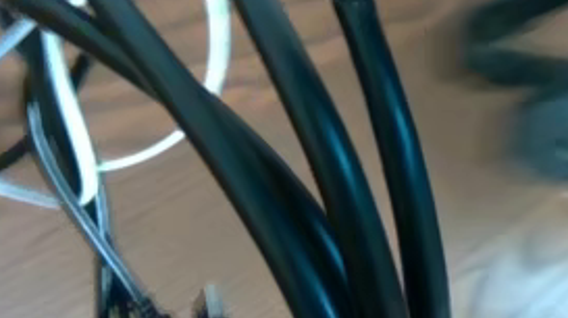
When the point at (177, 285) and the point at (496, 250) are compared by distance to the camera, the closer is the point at (177, 285).
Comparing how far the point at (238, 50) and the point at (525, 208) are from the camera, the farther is the point at (525, 208).
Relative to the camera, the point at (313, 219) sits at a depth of 7 cm.
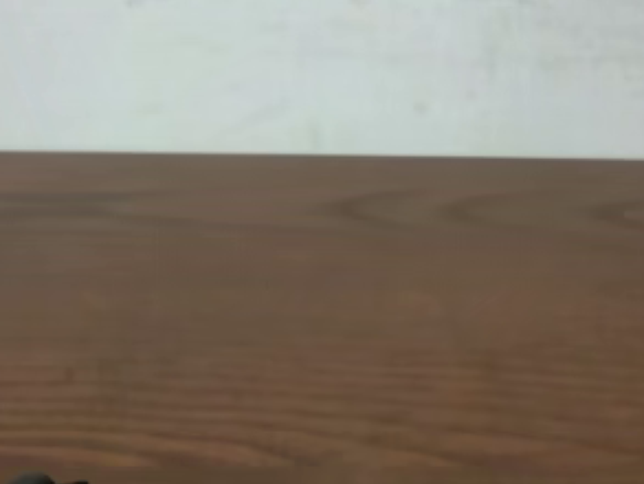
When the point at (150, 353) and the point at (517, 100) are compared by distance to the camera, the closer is the point at (150, 353).
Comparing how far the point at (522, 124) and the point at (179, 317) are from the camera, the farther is the point at (522, 124).
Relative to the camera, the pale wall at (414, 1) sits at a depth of 56 cm.
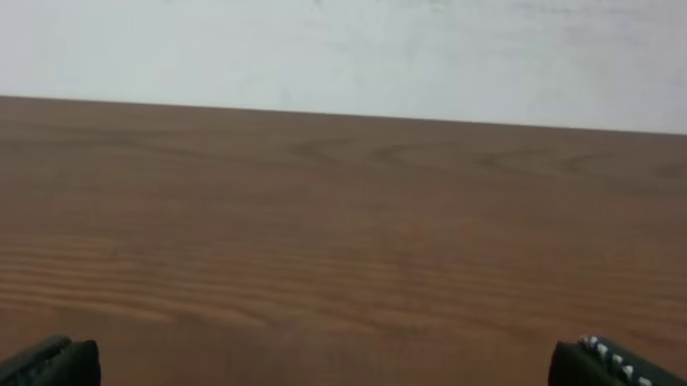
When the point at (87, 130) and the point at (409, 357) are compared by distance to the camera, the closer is the point at (409, 357).
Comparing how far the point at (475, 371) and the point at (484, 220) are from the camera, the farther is the point at (484, 220).
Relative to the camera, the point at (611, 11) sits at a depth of 56 cm.
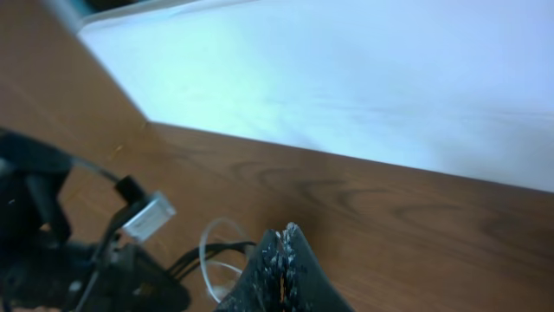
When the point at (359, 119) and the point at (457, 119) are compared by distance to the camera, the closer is the point at (457, 119).
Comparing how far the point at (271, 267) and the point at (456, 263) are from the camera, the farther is the point at (456, 263).
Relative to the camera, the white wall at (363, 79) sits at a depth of 46 cm.
